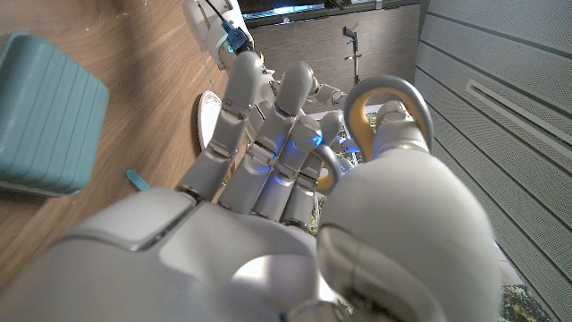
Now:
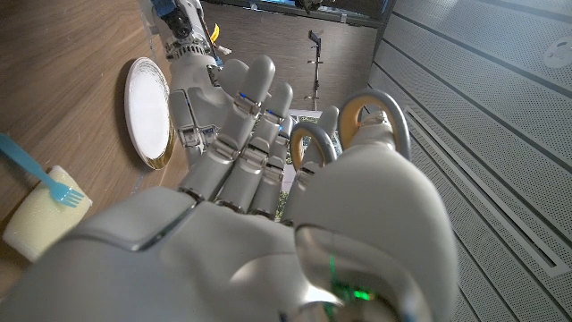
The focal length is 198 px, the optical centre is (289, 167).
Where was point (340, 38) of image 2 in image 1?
[377, 26]
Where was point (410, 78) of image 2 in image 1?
[471, 47]
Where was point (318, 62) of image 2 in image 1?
[356, 56]
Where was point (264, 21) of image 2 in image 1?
[297, 30]
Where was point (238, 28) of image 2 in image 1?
[273, 44]
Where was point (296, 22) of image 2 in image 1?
[328, 23]
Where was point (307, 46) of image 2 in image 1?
[342, 44]
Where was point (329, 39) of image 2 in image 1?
[365, 30]
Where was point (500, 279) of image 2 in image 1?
out of view
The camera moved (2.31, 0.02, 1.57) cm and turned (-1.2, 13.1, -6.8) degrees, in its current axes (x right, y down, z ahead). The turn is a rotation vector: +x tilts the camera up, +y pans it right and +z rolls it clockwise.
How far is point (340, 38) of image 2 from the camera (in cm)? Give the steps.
Match in image 1: (377, 26)
Lens distortion: small, but non-square pixels can throw off triangulation
Depth ≈ 196.6 cm
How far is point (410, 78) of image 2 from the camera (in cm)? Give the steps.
Match in image 1: (471, 47)
Lens distortion: small, but non-square pixels can throw off triangulation
Depth ≈ 162.1 cm
